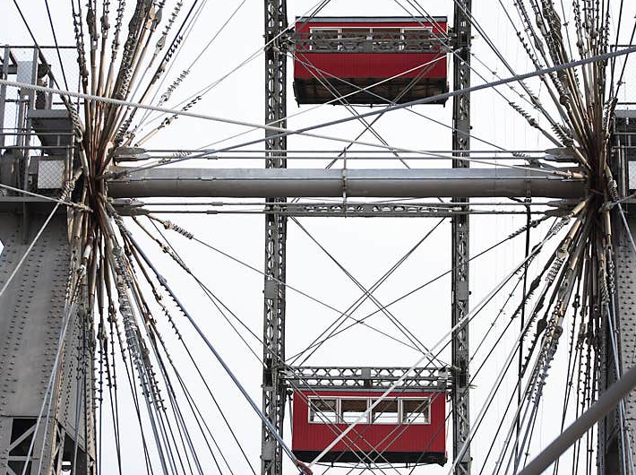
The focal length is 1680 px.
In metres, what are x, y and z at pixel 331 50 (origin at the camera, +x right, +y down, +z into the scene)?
(0.23, -3.07, 27.64)

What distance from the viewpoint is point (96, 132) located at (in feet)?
71.4

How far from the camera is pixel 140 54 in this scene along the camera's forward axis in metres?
22.1

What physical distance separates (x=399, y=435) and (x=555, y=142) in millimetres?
8051

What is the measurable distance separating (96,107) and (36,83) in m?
0.81

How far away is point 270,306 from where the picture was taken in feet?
87.8

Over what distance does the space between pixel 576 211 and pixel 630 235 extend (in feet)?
3.33

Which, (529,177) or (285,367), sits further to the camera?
(285,367)

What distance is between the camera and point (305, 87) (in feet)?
92.7

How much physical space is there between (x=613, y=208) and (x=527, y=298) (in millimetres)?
1558

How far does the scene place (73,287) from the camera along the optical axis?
2047 centimetres

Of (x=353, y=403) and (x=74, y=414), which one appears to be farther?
(x=353, y=403)

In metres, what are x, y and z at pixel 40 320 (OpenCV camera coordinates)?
(-3.35, 1.00, 20.30)

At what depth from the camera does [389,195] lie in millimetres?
21698

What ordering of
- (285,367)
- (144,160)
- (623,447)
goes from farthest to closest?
1. (285,367)
2. (144,160)
3. (623,447)

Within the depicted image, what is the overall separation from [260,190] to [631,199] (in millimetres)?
4804

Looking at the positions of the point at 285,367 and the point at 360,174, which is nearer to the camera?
the point at 360,174

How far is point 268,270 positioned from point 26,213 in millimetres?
6530

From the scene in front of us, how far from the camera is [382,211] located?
24759 millimetres

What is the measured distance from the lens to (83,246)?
2111cm

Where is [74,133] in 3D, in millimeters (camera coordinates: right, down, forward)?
(-3061, -1302, 21175)

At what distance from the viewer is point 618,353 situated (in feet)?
64.7

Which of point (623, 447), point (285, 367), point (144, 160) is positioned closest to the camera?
point (623, 447)
